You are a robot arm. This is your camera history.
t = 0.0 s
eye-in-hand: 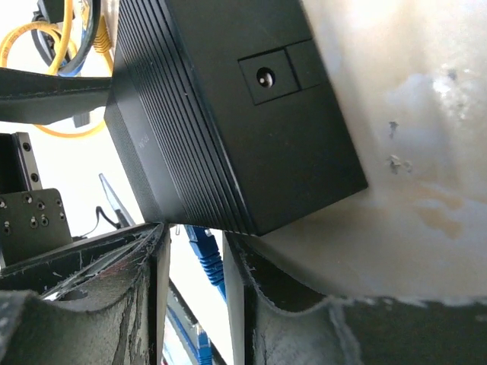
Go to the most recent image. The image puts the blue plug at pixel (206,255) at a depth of 143 millimeters.
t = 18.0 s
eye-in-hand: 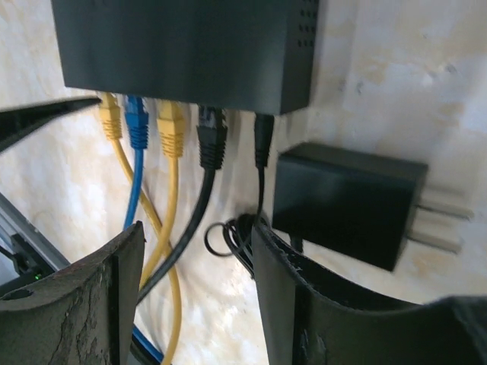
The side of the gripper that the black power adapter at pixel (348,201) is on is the right.
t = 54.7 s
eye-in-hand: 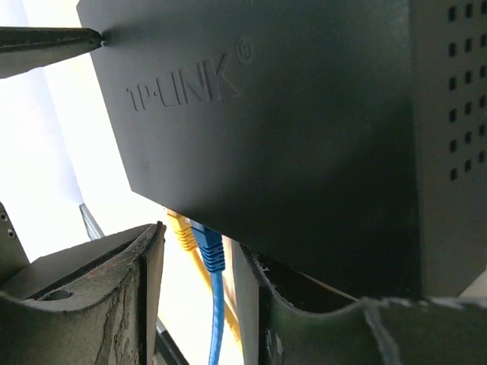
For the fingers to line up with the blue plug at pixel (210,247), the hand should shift 6 millimeters right.
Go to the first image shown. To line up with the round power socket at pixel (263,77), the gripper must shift right.
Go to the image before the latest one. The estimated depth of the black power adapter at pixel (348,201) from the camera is 115 millimeters.
